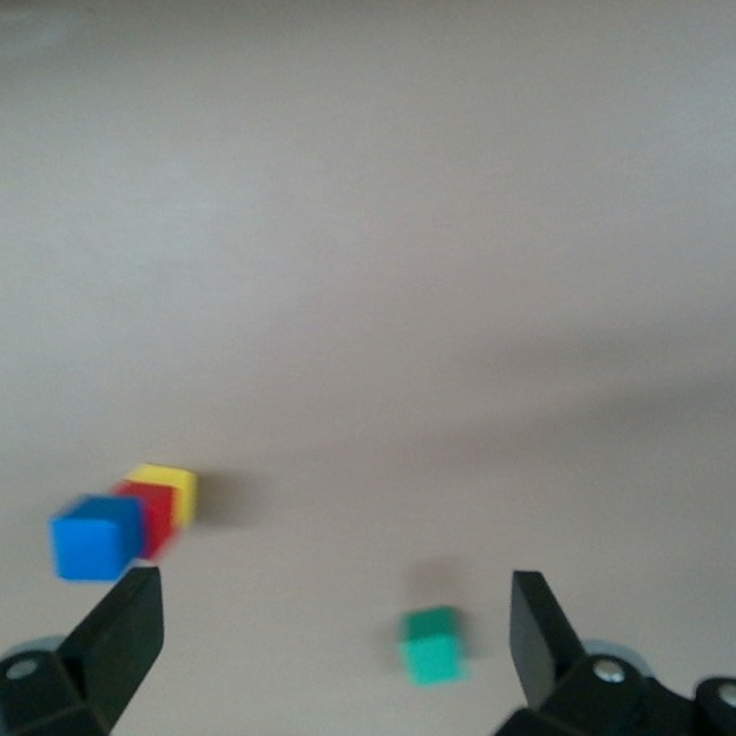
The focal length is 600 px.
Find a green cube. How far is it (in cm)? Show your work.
Location: (431, 644)
Edge pixels: (402, 650), (460, 642)
Size in pixels = √((460 - 402)² + (650 - 642)²) = 59 px
Real size ≈ 5.4 cm
Depth = focal length · real size / size in pixels = 600 · 5.4 / 59 = 54.9 cm
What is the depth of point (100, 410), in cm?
57.1
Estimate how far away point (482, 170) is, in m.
0.517
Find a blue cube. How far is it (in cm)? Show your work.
Location: (97, 535)
Edge pixels: (96, 496), (96, 580)
Size in pixels = 580 - 496 = 84 px
Real size ≈ 6.4 cm
Depth = focal length · real size / size in pixels = 600 · 6.4 / 84 = 45.7 cm
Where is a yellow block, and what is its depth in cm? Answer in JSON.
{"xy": [180, 479], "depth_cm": 55.9}
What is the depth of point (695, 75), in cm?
49.6
